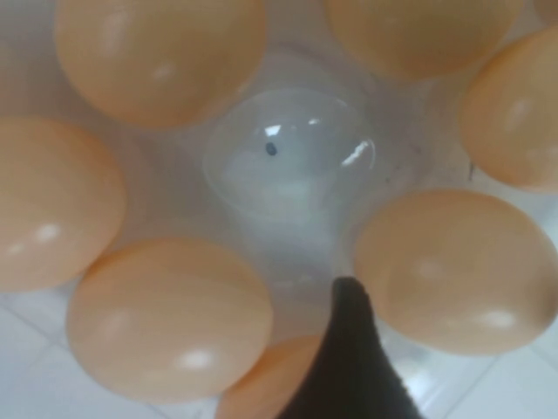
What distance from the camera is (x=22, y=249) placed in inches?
4.71

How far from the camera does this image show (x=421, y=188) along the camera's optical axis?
0.16m

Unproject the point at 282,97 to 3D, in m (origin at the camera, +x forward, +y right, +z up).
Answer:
(0.154, 0.003, 0.034)

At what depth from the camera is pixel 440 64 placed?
4.82 inches

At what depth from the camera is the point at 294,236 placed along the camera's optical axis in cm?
16.3

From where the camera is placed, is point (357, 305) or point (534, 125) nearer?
point (357, 305)

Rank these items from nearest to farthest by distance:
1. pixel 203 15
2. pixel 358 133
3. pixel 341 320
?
pixel 341 320
pixel 203 15
pixel 358 133

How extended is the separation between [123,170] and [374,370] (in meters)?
0.11

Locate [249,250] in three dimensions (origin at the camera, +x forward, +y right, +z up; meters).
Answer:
(0.163, -0.007, -0.011)

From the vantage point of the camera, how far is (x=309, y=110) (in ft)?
0.51

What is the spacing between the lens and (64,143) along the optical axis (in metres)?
0.12

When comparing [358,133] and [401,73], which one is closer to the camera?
[401,73]

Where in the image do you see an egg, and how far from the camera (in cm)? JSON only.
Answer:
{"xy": [454, 271], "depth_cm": 12.4}

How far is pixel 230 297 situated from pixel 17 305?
0.257 feet

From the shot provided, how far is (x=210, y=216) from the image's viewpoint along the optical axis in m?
0.16

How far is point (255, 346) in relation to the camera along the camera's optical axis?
0.14 metres

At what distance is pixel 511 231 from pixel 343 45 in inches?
2.37

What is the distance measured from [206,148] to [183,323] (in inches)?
2.16

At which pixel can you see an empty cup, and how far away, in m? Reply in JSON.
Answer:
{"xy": [288, 157], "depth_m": 0.157}
